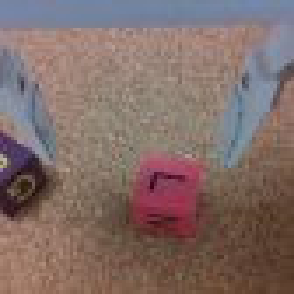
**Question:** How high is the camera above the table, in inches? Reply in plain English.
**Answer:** It's 8.5 inches up.

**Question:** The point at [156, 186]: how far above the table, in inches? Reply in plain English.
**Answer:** Its height is 1.3 inches.

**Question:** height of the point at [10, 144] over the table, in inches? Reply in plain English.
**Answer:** Its height is 1.4 inches.

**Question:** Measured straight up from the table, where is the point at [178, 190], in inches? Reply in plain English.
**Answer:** Its height is 1.3 inches.

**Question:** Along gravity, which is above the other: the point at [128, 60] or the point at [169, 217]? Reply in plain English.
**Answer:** The point at [169, 217] is higher.

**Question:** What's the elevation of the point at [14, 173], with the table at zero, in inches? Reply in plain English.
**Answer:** It's 1.3 inches up.

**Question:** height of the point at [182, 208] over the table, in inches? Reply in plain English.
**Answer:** It's 1.3 inches up.

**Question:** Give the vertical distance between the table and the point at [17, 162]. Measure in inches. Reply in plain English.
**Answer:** Its height is 1.4 inches.

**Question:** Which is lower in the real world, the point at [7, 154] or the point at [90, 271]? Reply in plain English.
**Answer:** The point at [90, 271] is lower.

